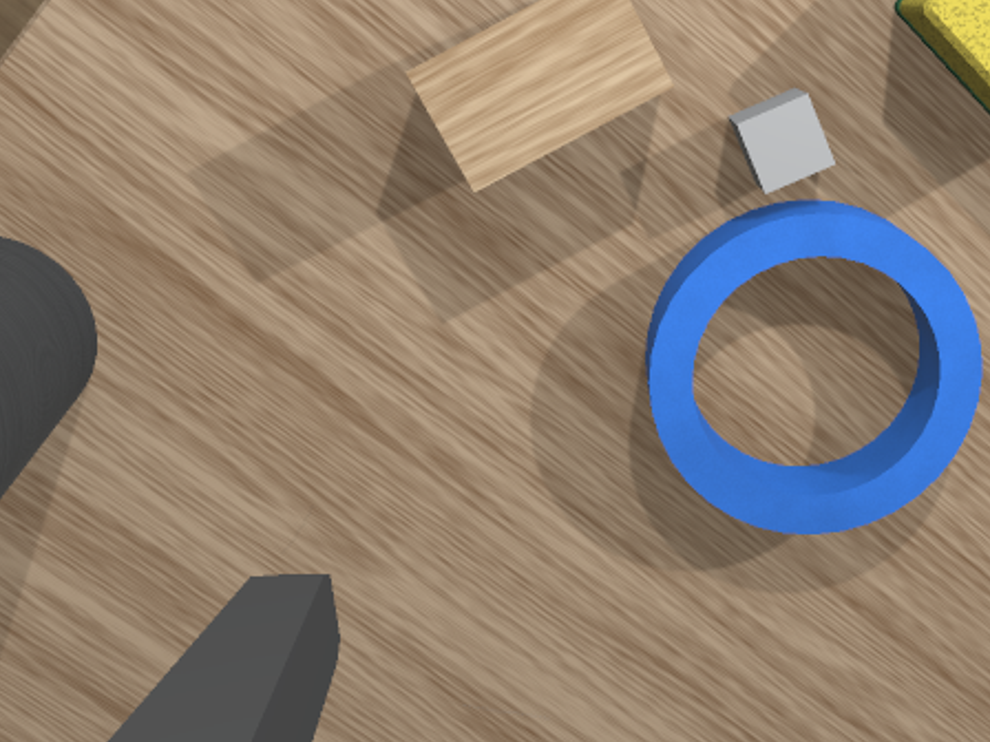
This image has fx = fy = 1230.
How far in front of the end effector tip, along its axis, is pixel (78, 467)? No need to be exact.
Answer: approx. 9 inches
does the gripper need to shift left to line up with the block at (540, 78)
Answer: yes
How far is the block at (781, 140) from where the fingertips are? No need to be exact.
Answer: approx. 10 inches
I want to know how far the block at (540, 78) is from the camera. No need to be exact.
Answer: approx. 13 inches
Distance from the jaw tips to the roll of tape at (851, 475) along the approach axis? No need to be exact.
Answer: approx. 9 inches
